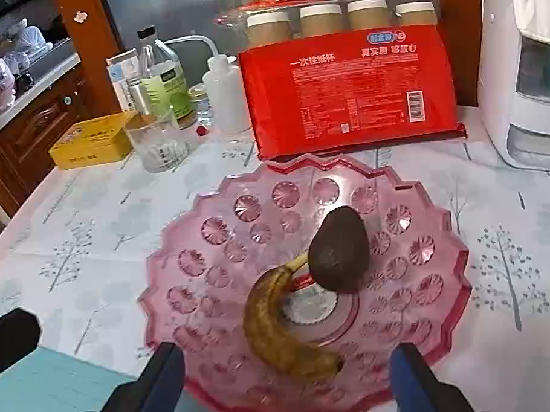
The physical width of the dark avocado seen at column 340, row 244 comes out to 0.055 m.
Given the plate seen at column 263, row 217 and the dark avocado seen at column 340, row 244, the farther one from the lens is the plate.
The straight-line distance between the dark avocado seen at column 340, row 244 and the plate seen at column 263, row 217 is 0.103 m.
